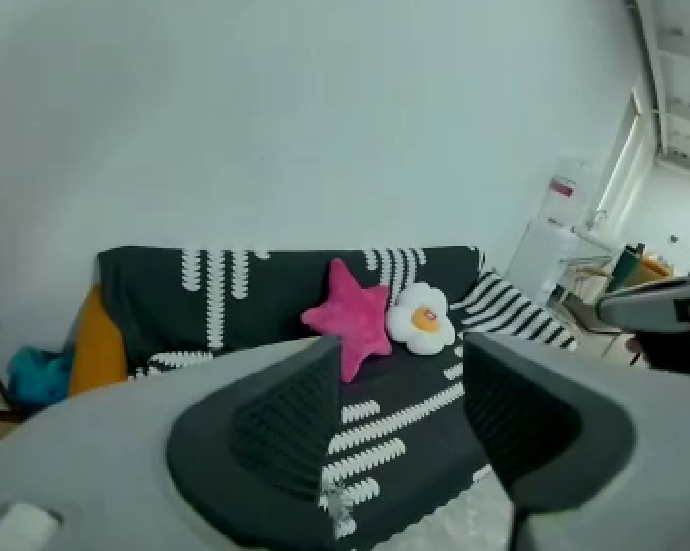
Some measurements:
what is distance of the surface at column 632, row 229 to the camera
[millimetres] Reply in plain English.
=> From the viewpoint of this photo, the surface at column 632, row 229 is 4208 millimetres away.
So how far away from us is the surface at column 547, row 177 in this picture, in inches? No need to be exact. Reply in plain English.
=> The surface at column 547, row 177 is at a depth of 62 inches.
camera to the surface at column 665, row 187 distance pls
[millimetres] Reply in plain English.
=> The surface at column 665, row 187 is at a depth of 3512 millimetres.
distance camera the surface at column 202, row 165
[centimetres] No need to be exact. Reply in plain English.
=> The surface at column 202, row 165 is at a depth of 69 centimetres.
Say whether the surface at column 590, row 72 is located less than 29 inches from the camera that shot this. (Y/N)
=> N.
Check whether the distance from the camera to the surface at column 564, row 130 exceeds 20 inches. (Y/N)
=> Y.
